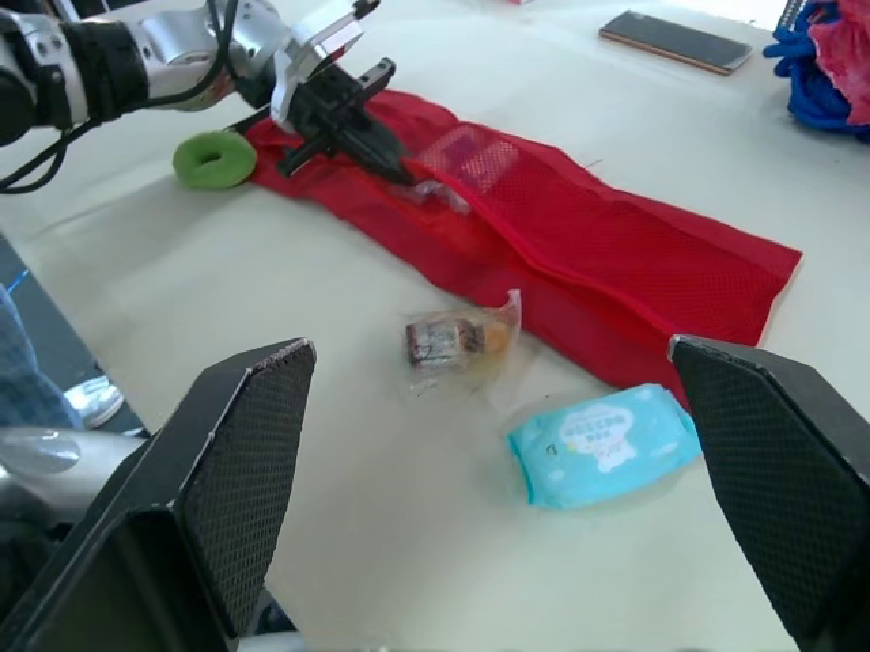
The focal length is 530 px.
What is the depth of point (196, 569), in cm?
5.9
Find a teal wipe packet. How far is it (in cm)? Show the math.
Location: (590, 451)
Edges: (592, 400), (619, 494)
Apparent span = sqrt((619 - 592)^2 + (494 - 400)^2) = 98 px
True span: about 4.9 cm
Distance from the camera = focal length * true span / apparent span = 530 * 4.9 / 98 = 26.5 cm
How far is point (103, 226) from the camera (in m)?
0.43
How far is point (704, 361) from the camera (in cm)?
9.0
